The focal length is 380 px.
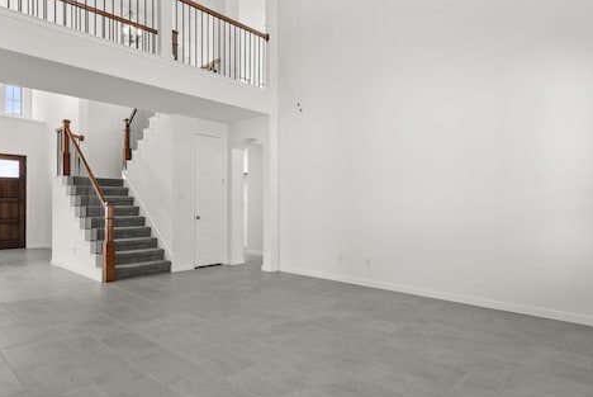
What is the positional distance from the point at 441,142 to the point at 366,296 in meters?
2.24

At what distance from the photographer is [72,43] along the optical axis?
4.50 metres

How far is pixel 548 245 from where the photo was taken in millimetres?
4006

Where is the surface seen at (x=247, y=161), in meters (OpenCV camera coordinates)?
(-1.27, -0.96, 10.18)

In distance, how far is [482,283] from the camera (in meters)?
4.50

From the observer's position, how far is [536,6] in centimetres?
413

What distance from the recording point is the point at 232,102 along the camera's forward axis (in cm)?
621

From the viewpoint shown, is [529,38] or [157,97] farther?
[157,97]

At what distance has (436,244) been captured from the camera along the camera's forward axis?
490 cm

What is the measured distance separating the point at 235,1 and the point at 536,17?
21.1 feet

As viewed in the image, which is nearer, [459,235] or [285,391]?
[285,391]

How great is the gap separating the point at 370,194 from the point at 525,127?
2.18 metres

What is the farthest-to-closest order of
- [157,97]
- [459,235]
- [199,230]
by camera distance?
[199,230] → [157,97] → [459,235]

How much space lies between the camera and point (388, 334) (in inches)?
140

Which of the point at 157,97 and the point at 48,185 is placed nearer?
the point at 157,97

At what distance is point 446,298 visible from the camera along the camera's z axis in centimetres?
479

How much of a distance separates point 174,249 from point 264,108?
3.00 meters

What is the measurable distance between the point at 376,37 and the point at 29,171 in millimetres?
10588

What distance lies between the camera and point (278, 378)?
8.69 feet

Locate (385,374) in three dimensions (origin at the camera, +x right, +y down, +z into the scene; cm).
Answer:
(64, 126, 268)

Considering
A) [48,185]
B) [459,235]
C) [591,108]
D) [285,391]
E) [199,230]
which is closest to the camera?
[285,391]

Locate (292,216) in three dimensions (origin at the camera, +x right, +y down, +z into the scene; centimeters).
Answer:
(-7, 32, 679)

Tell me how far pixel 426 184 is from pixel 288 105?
2987 millimetres
